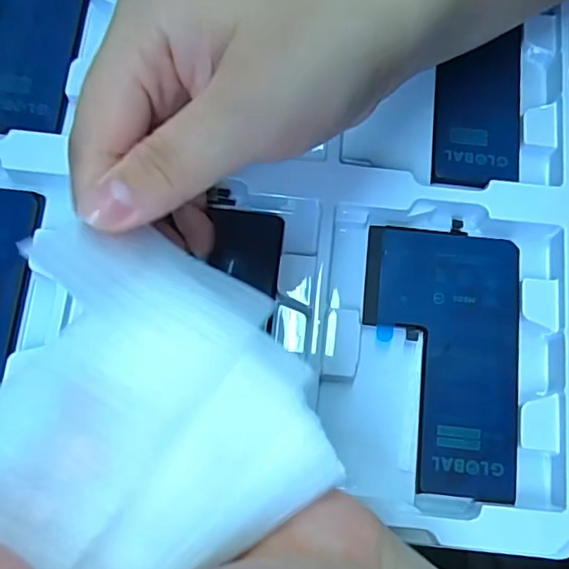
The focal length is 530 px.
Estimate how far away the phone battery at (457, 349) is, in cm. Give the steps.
Opposite edges: (441, 231), (435, 495)
Real size ≈ 10.8 cm
Apparent size = √((441 − 435)² + (495 − 231)²) = 264 px
Depth = focal length × real size ÷ apparent size = 530 × 10.8 ÷ 264 = 21.7 cm
